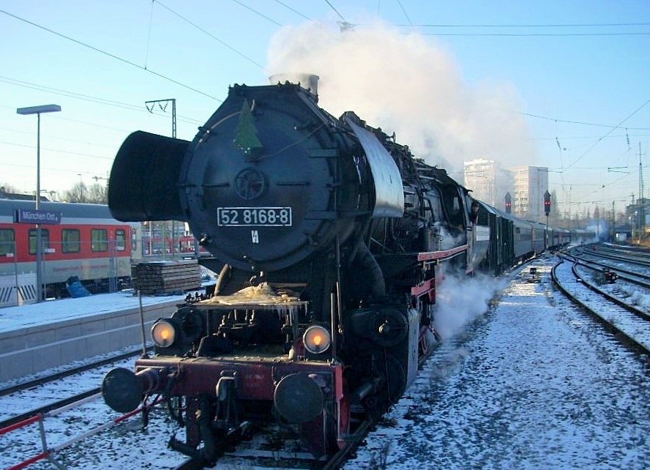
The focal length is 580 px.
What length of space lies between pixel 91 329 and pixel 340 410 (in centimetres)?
676

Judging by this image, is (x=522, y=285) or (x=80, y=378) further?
(x=522, y=285)

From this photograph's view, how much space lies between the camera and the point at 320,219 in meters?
5.15

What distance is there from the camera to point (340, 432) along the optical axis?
483 cm

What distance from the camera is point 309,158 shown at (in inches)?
206

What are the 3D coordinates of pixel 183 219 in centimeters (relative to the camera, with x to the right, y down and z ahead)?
(-145, -16, 598)

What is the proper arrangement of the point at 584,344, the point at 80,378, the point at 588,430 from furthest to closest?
the point at 584,344 > the point at 80,378 > the point at 588,430

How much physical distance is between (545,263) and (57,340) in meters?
31.4

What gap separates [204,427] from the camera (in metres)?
4.77

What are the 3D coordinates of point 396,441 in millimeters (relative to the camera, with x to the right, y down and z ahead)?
(650, 1884, 5302)

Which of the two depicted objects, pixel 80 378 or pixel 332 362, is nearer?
pixel 332 362

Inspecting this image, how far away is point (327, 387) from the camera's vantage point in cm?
451

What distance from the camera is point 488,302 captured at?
15.4 metres

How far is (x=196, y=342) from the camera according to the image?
531 centimetres

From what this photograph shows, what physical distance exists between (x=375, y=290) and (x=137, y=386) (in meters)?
2.32

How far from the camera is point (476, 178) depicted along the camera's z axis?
6564 centimetres

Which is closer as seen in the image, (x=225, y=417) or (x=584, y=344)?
(x=225, y=417)

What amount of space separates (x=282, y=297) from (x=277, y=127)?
158 centimetres

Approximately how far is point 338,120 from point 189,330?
8.27 feet

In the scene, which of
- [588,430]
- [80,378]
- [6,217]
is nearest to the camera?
[588,430]

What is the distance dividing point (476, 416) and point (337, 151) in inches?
121

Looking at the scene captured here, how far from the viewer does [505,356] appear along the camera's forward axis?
8.87 metres

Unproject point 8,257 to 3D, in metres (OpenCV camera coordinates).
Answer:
(-9.52, 0.67, 17.45)
